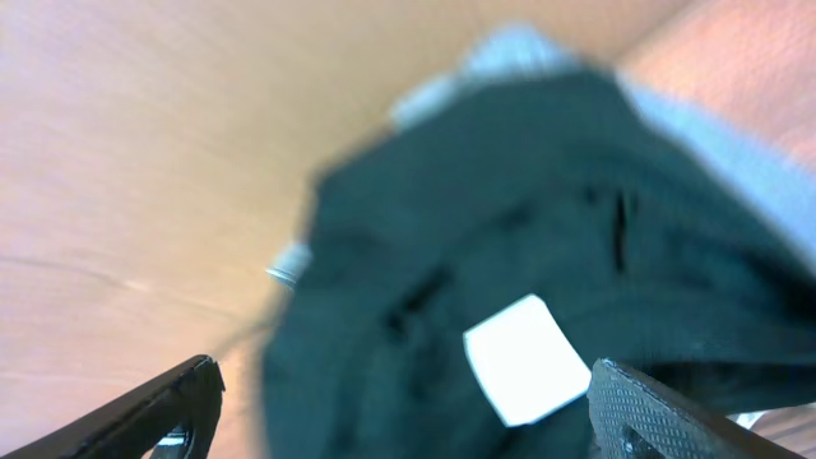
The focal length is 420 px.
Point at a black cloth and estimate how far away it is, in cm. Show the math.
Location: (528, 196)
Opposite edges: (307, 268), (796, 261)
Apparent span = sqrt((796 - 307)**2 + (268 - 261)**2) = 489 px
True span ~ 23.2 cm
Distance from the camera = focal length * true span / apparent span = 420 * 23.2 / 489 = 19.9 cm
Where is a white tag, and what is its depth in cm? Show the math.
Location: (533, 375)
Opposite edges: (495, 315), (554, 409)
Apparent span = sqrt((554 - 495)**2 + (409 - 315)**2) = 111 px
True span ~ 4.5 cm
Distance from the camera = focal length * true span / apparent span = 420 * 4.5 / 111 = 17.0 cm
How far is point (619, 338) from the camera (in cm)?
16.3
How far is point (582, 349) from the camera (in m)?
0.17
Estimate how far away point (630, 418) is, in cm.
7.8
